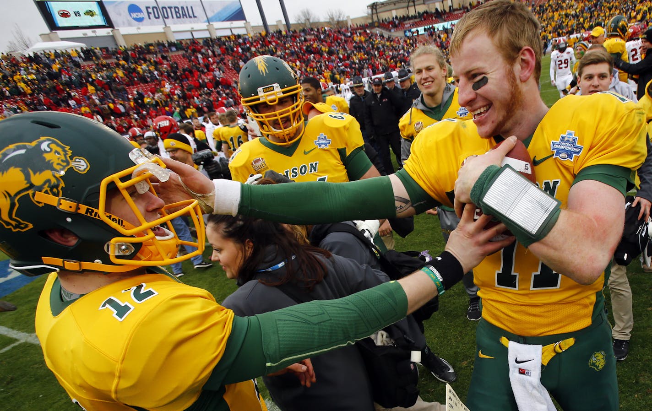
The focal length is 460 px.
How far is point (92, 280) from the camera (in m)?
0.855
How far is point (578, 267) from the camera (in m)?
0.799
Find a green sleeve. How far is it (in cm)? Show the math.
Location: (305, 332)
Opposite edges: (203, 387), (407, 297)
Span in the image = √((407 − 203)² + (387 − 297)²) = 223 px
Real span ≈ 39.4 cm
Distance from the camera = focal length × real span ÷ span in the image = 460 × 39.4 ÷ 223 = 81.3 cm
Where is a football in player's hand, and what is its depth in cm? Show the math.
Location: (520, 166)
Opposite edges: (491, 240), (524, 145)
Span in the image = √((524 − 491)² + (240 − 145)²) = 101 px
Real span ≈ 19.1 cm
Distance from the camera = focal length × real span ÷ span in the image = 460 × 19.1 ÷ 101 = 87.0 cm
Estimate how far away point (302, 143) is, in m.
1.840
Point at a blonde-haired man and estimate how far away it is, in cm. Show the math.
Location: (430, 115)
Opposite edges: (422, 46), (470, 320)
Span in the image = √((470 − 422)² + (320 − 46)²) = 278 px
Real span ≈ 137.7 cm
Distance from the camera = focal length × real span ÷ span in the image = 460 × 137.7 ÷ 278 = 227.8 cm
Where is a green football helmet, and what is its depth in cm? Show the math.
Location: (268, 96)
Opposite edges: (255, 56), (291, 142)
Span in the image = √((291 − 255)² + (142 − 56)²) = 93 px
Real span ≈ 35.3 cm
Distance from the camera = focal length × real span ÷ span in the image = 460 × 35.3 ÷ 93 = 174.6 cm
